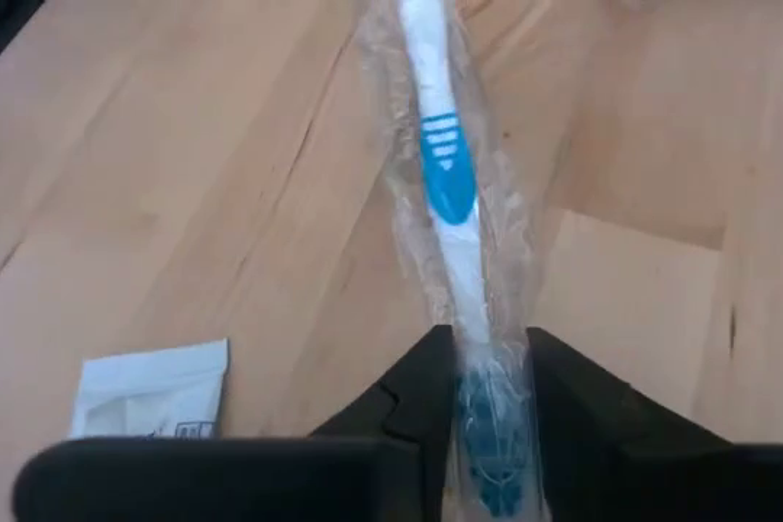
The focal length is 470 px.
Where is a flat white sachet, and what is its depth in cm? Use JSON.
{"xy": [151, 390], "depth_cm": 10.7}
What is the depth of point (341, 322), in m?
0.112
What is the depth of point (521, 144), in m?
0.124
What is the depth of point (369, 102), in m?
0.133
